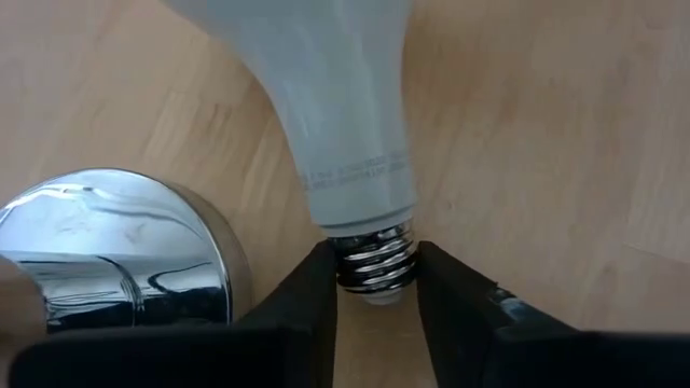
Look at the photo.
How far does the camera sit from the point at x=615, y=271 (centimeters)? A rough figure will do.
11 cm
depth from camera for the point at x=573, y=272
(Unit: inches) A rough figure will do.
4 in
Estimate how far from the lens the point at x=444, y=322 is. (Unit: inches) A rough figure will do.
3 in
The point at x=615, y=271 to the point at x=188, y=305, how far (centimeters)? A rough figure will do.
13 cm
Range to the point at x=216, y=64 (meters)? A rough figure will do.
0.14 m
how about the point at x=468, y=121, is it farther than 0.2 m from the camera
no
